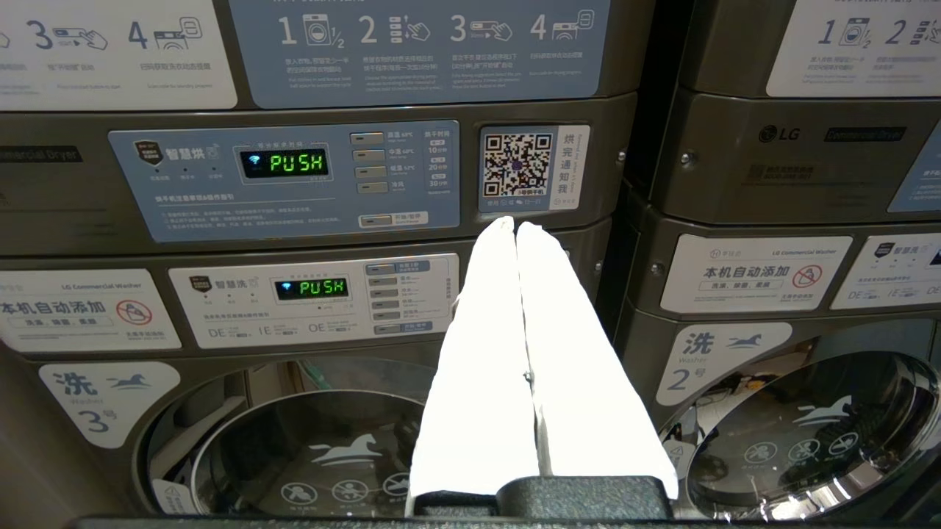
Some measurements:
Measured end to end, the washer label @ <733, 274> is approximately 19 centimetres.
